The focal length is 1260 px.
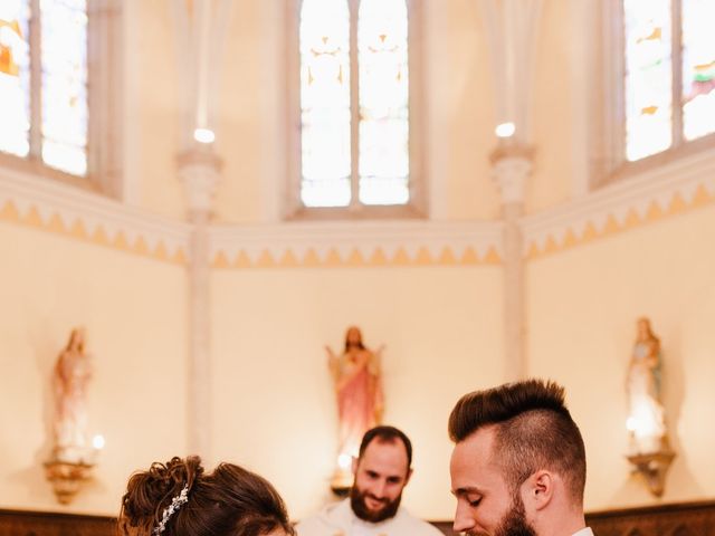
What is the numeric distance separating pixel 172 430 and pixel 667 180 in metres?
5.74

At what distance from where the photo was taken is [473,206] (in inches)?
553

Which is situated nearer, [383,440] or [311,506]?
[383,440]

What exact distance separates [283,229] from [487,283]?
7.70 feet

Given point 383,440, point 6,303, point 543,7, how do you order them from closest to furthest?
point 383,440, point 6,303, point 543,7

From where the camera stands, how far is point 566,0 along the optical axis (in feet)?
45.8

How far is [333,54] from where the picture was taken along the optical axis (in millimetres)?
14859

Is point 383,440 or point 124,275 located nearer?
point 383,440

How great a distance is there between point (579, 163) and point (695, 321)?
252 cm

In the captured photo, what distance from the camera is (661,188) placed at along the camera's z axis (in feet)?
40.6

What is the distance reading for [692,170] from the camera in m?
12.1

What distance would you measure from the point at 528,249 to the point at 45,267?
510 cm

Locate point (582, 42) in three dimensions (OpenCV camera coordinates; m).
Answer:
(2.47, -2.47, 13.80)

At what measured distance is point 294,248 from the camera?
1400cm

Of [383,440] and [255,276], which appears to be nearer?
[383,440]

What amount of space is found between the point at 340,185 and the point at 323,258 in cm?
113

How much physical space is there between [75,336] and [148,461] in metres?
1.74

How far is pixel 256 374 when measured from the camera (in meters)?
13.7

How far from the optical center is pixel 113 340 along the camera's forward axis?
13.0m

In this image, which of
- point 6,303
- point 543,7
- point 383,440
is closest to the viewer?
point 383,440

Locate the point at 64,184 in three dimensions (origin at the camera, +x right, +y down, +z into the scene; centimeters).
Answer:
(-300, -85, 1285)

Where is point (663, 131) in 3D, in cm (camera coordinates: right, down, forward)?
(318, -142, 1308)

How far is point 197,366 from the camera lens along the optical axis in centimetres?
1364
